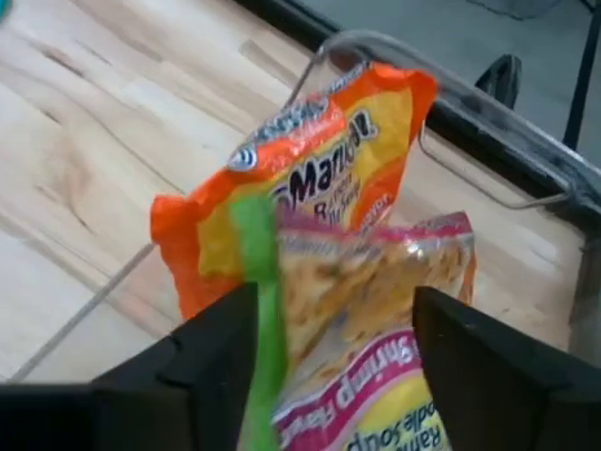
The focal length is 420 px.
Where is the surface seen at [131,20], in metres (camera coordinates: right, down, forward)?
(-0.121, -0.147, 0.300)

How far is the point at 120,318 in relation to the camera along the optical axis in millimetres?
197

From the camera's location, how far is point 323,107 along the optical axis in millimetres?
161

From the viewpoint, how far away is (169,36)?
0.997 feet

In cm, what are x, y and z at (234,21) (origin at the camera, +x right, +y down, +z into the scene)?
(-5.2, -16.2, 33.4)

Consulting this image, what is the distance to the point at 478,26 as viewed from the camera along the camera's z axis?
239.1 cm

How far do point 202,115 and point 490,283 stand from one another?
0.22 meters

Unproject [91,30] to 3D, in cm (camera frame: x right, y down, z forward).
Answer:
(-14.2, -13.2, 28.4)

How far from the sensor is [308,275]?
0.12 metres

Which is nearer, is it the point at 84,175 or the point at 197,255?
the point at 197,255

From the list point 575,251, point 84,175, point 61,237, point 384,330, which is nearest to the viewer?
point 384,330

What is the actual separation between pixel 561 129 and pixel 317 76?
2210 millimetres

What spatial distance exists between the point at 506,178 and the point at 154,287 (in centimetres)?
27.3

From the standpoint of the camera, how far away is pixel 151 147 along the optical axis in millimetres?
250

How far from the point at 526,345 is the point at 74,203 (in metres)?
0.22

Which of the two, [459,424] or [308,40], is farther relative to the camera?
[308,40]

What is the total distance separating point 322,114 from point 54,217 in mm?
148

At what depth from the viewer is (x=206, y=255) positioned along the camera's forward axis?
0.12 meters

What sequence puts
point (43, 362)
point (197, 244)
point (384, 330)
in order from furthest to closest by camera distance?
point (43, 362)
point (384, 330)
point (197, 244)

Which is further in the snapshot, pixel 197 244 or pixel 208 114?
pixel 208 114

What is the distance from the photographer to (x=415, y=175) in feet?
1.00

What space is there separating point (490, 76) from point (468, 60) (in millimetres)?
2078

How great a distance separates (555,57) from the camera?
2.47 metres
